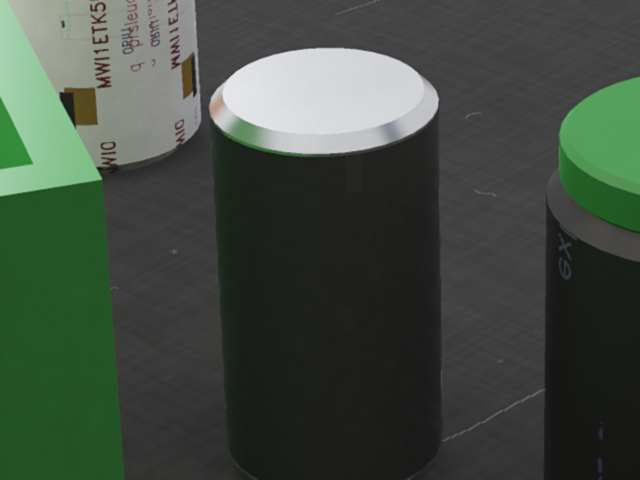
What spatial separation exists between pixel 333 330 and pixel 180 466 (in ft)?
0.269

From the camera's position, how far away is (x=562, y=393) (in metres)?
0.789

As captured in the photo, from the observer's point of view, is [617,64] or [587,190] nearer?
[587,190]

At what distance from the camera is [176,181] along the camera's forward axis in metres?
1.033

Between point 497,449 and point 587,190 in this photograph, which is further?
point 497,449

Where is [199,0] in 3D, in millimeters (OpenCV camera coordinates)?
(-50, -100, 1179)

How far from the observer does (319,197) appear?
79.1 centimetres

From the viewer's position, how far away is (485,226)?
0.995 m

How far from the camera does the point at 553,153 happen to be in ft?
3.424

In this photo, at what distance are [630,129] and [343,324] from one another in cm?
10.3

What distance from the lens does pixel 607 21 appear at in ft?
3.765

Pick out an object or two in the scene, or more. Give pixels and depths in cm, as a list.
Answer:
- can (329,266): 80.1 cm

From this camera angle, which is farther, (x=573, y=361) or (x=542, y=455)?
(x=542, y=455)

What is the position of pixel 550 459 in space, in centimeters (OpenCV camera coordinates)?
(6.6, 6.3, 80.9)

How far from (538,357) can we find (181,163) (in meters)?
0.191

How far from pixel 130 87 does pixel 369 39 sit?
15.0 cm

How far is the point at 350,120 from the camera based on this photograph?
0.793 meters

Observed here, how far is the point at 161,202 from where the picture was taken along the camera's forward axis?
1.018 metres
